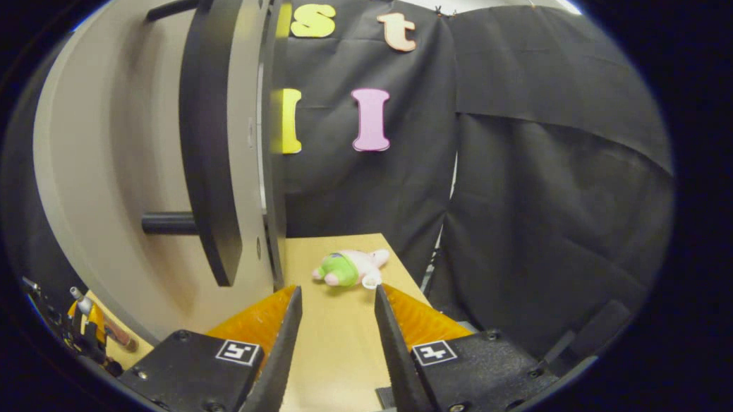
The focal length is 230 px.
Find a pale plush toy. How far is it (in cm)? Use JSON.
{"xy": [349, 267], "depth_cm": 57.2}
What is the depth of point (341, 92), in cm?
80.3
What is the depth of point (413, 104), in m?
0.83
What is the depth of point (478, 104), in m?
0.69
